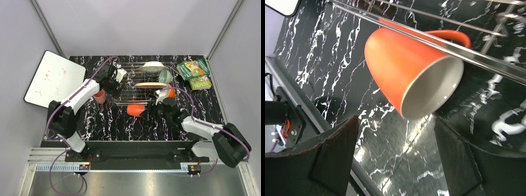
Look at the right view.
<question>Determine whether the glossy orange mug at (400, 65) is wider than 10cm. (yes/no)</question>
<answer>No</answer>
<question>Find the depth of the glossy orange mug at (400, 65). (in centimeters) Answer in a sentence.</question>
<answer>From the look of it, the glossy orange mug at (400, 65) is 15.1cm from the camera.</answer>
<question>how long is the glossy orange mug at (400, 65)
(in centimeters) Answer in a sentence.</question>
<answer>Judging from the image, the glossy orange mug at (400, 65) is about 11.1cm long.</answer>
